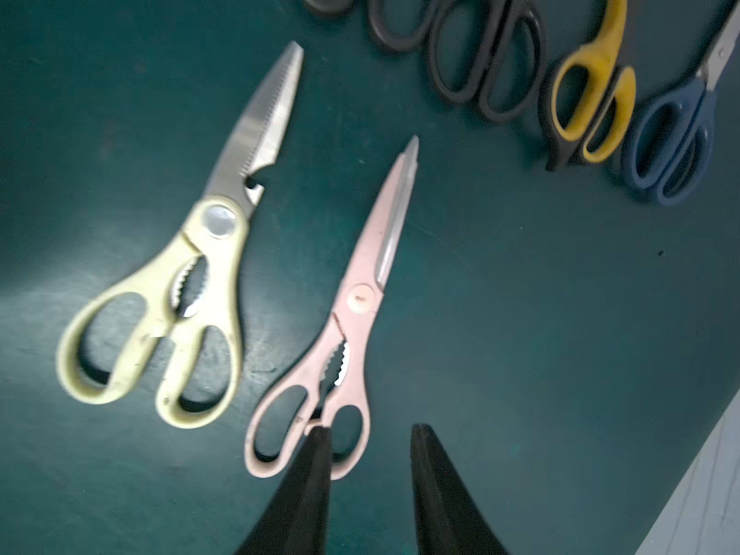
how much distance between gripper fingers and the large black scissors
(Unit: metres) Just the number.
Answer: 0.195
